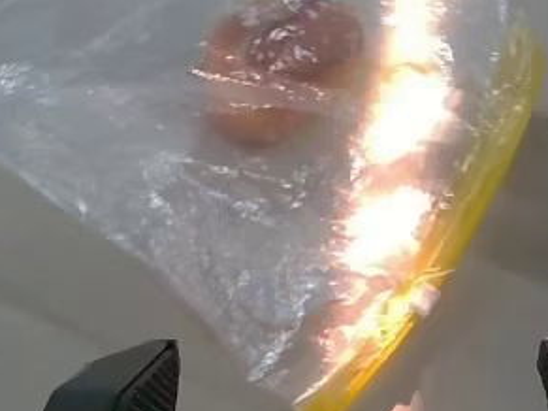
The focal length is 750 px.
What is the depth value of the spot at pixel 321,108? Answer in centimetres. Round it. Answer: It's 28 centimetres away.
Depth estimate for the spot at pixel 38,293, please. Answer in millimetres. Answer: About 203 millimetres from the camera.
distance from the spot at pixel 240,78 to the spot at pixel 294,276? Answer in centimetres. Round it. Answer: I'd say 9 centimetres.
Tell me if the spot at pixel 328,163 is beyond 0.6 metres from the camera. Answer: nope
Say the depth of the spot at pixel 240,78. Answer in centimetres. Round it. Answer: Its depth is about 29 centimetres.
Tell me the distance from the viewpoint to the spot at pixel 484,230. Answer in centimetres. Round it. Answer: 26 centimetres.
